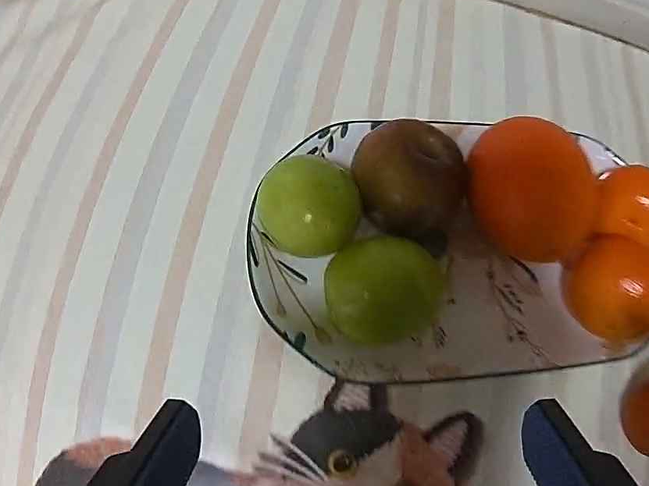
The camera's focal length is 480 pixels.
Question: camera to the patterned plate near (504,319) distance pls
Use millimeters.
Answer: 278 mm.

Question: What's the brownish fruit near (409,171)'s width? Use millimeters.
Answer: 63 mm.

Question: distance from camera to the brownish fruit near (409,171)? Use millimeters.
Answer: 237 mm.

